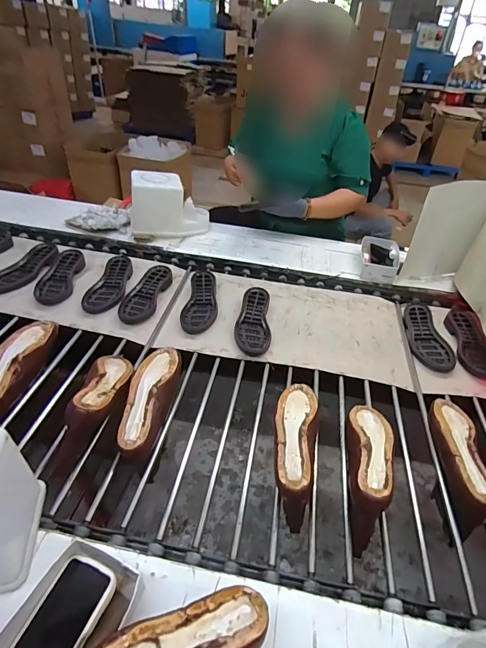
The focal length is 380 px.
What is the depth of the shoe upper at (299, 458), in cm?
68.4
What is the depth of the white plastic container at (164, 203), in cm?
126.0
